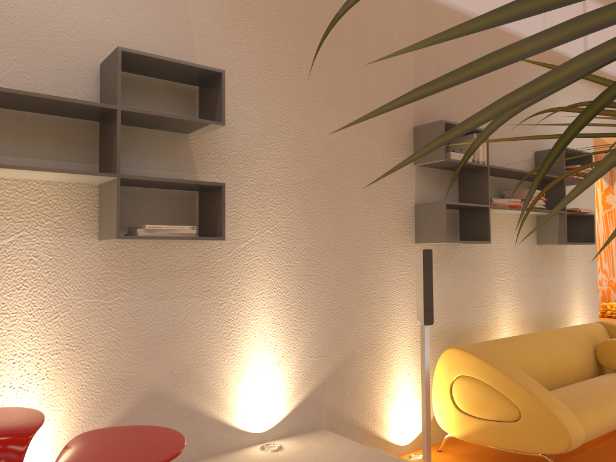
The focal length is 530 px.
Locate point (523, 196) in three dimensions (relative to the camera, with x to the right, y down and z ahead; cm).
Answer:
(161, -26, 398)

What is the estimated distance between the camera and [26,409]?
188cm

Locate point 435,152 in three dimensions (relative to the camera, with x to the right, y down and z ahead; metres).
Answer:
(0.82, -0.51, 3.46)

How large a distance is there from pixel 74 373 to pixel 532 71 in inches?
165

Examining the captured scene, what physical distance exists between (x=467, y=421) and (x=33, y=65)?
297cm

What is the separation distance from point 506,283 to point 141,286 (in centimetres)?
292

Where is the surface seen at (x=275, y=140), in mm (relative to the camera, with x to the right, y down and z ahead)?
(-177, -498, 2932)

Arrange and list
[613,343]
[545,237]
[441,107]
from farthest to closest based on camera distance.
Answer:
[545,237] > [613,343] > [441,107]

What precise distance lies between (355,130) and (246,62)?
0.82m

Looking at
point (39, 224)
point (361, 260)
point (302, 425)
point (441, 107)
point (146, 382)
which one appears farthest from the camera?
point (441, 107)

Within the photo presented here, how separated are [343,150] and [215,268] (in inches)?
43.3

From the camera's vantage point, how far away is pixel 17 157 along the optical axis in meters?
2.17

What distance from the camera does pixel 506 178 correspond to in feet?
13.9

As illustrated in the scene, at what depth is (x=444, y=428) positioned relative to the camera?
3355 millimetres

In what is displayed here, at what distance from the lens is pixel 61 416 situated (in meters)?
2.23

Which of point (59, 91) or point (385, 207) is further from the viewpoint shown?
point (385, 207)

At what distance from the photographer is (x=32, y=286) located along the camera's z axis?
7.16 feet

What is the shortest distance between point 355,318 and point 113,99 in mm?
1840

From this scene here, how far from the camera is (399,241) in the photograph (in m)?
3.49

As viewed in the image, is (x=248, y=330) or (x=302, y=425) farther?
(x=302, y=425)

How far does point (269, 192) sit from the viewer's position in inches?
114

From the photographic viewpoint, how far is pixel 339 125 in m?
3.22

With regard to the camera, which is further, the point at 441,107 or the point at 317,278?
the point at 441,107
